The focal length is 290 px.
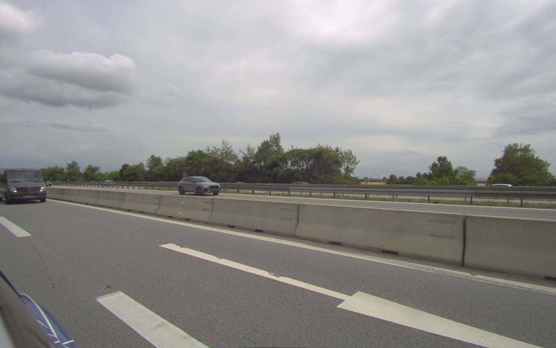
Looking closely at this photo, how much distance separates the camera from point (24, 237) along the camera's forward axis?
7.47 m

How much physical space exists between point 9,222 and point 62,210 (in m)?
4.15

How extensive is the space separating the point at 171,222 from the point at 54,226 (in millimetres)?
3598

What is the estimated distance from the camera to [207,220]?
9260 mm

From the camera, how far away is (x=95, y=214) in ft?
40.2

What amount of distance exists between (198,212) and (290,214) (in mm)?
3992

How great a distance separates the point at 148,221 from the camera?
33.7ft

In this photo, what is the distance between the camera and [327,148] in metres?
58.2

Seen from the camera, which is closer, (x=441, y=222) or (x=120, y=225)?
(x=441, y=222)

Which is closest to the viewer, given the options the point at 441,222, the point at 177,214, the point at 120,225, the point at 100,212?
the point at 441,222

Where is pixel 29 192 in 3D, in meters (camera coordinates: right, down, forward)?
(-16.30, 1.25, 19.31)

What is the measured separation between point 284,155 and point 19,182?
1709 inches

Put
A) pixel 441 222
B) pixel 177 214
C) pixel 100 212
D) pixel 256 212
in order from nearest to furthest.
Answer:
pixel 441 222 < pixel 256 212 < pixel 177 214 < pixel 100 212

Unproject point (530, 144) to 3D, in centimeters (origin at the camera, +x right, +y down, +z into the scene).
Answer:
(4846, -522, 5462)

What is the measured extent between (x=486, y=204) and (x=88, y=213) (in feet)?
63.5

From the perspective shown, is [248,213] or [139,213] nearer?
[248,213]

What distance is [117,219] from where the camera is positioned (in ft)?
35.4

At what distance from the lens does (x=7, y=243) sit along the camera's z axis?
671cm

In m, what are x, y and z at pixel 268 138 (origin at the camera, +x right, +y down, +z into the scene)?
(-1.14, -7.70, 65.50)

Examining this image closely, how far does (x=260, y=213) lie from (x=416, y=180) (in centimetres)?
7644

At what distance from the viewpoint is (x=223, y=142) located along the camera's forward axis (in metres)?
78.4

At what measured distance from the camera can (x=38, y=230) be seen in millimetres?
8541

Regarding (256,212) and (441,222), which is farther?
(256,212)
